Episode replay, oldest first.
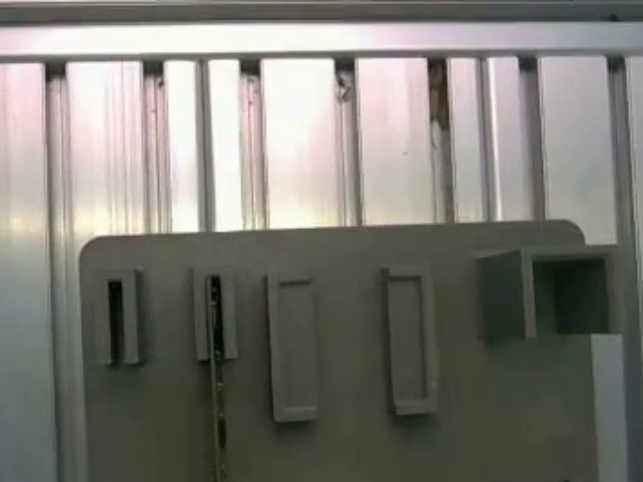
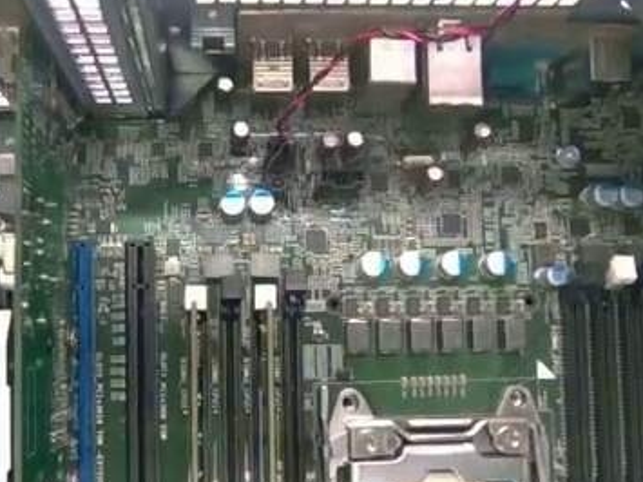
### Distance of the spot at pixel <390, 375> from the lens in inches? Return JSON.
{"answer_in": 9.3}

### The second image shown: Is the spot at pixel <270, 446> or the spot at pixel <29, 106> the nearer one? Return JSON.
{"answer": "spot at pixel <29, 106>"}

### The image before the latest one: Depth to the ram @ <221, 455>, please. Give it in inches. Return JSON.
{"answer_in": 10.7}

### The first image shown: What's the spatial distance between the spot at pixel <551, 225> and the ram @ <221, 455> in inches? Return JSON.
{"answer_in": 6.5}

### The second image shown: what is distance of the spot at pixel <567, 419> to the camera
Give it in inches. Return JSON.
{"answer_in": 9.6}

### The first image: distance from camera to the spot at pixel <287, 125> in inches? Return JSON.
{"answer_in": 11.9}

